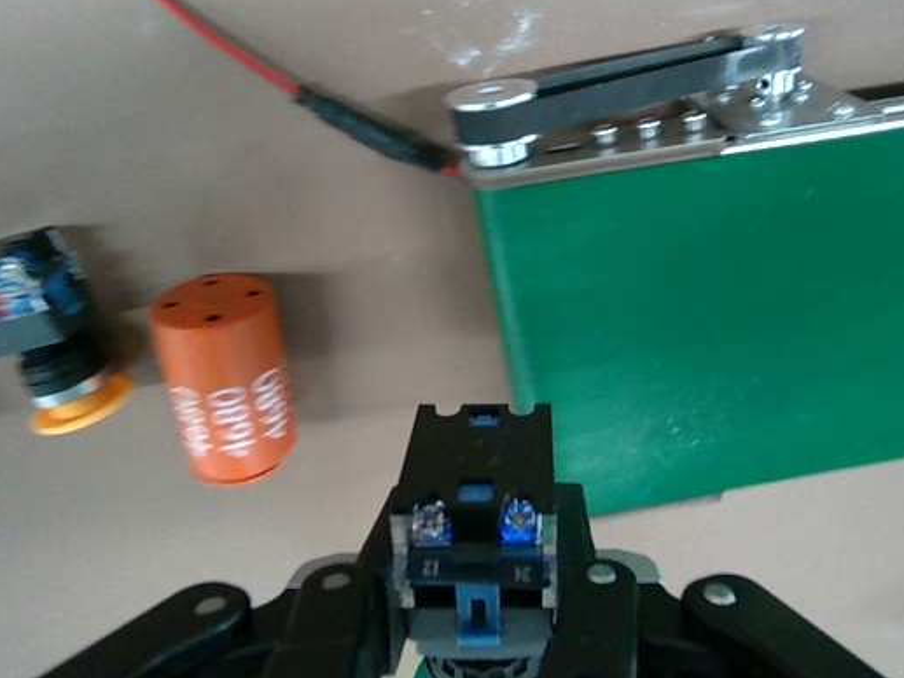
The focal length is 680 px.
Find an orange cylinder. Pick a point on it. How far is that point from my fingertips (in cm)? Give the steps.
Where the fingertips would meet: pixel (487, 524), depth ≈ 16.4 cm
Orange cylinder: pixel (215, 322), depth ≈ 25.8 cm
Ahead = object depth - fingertip depth = 25.8 - 16.4 = 9.4 cm
Right of the fingertips ≈ -11.0 cm
Down from the fingertips ≈ -4.1 cm
Total distance = √(ahead² + right² + down²) = √(9.4² + (-11.0)² + (-4.1)²) = 15.0 cm
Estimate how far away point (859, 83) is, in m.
0.28
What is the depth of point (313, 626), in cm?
10.1
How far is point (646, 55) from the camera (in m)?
0.26
